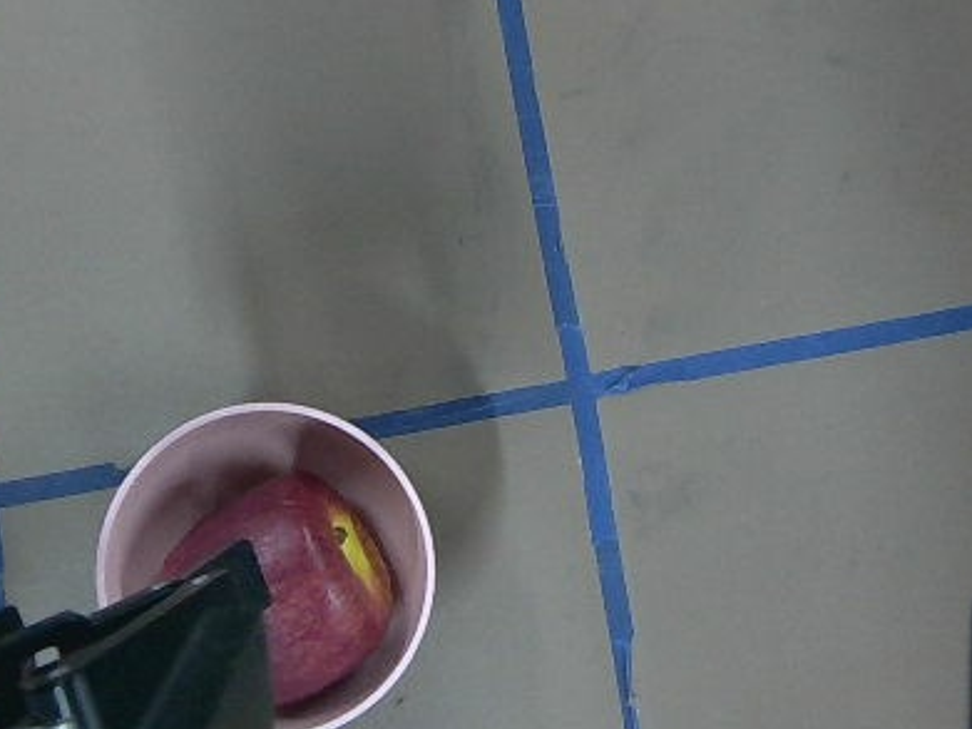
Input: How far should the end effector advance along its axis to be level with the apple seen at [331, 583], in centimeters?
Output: The apple seen at [331, 583] is 23.2 cm ahead.
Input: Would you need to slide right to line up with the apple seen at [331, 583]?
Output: no
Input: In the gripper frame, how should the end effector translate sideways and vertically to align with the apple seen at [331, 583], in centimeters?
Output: It's 8.2 cm to the left and 9.5 cm down.
